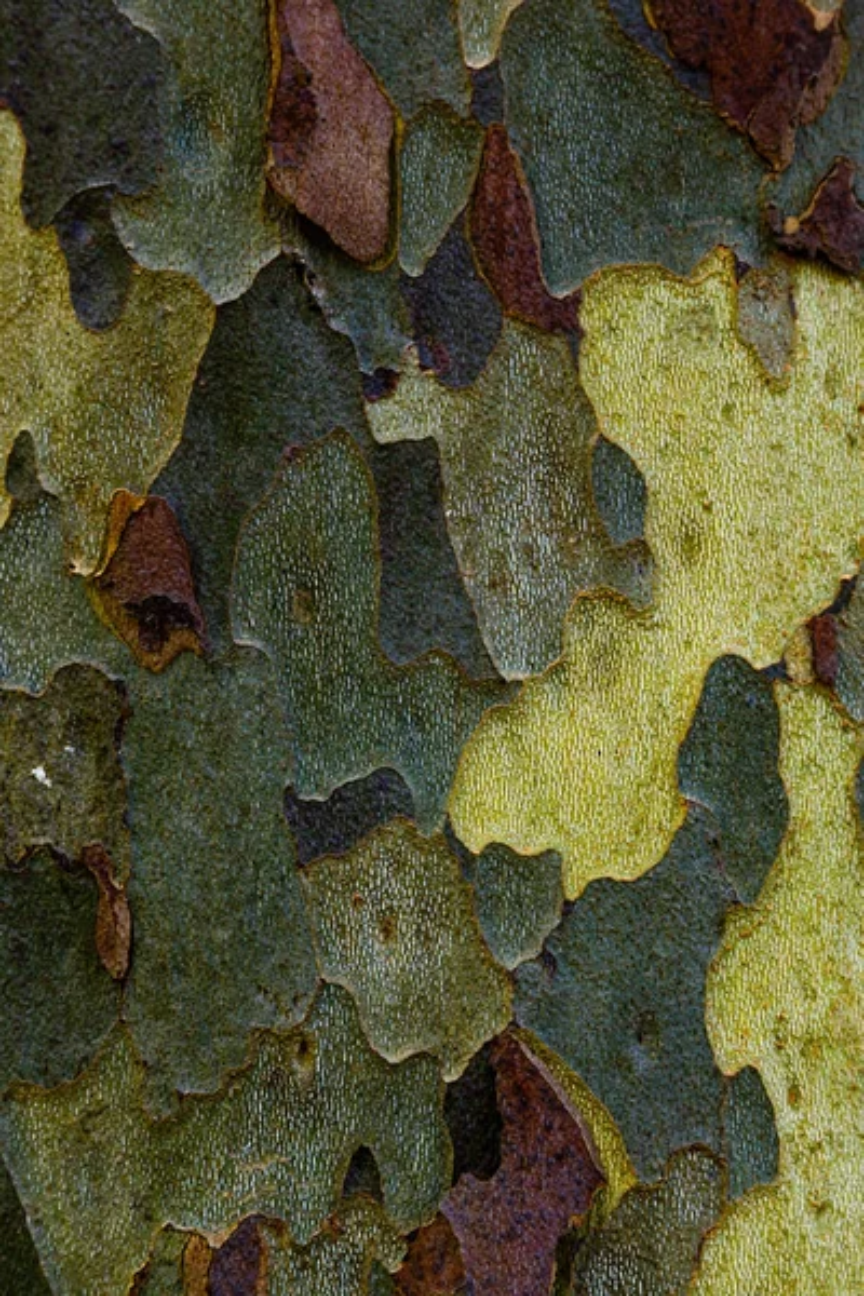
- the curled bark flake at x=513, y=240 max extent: 0.042 m
